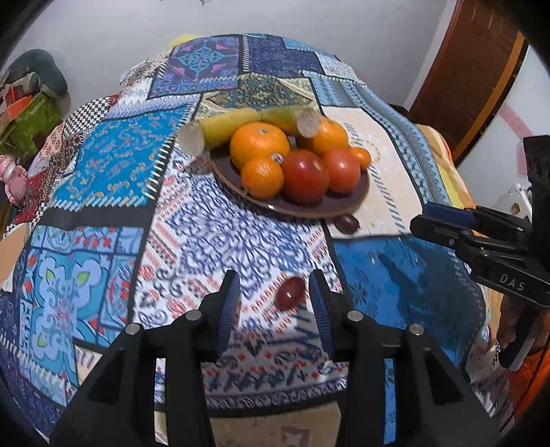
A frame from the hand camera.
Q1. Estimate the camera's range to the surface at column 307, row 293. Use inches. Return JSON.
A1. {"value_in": 6.2}

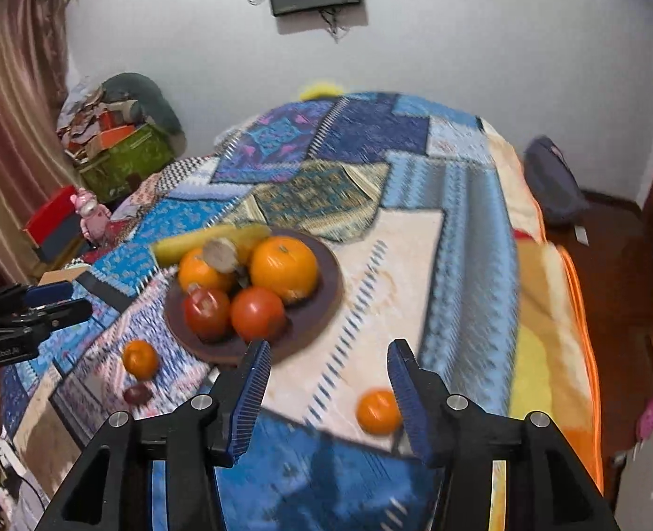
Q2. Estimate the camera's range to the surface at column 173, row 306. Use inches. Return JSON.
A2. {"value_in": 10.9}

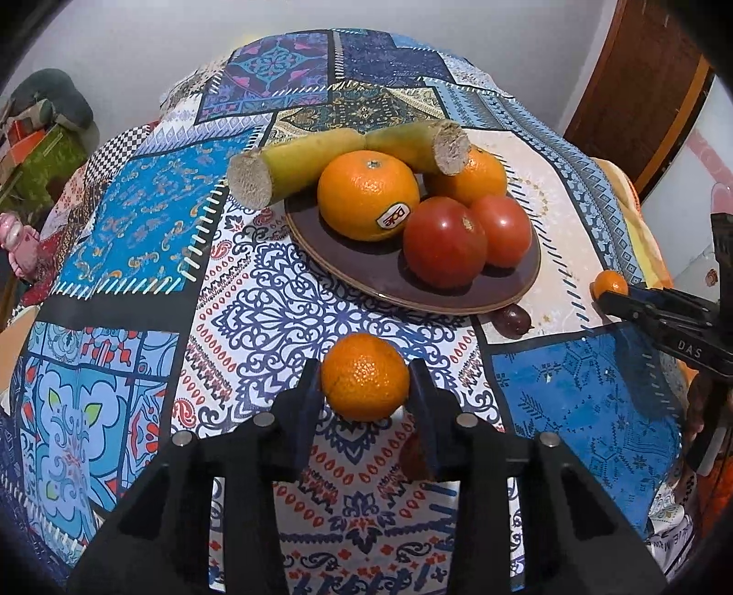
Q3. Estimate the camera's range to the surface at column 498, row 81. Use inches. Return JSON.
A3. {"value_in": 47.1}

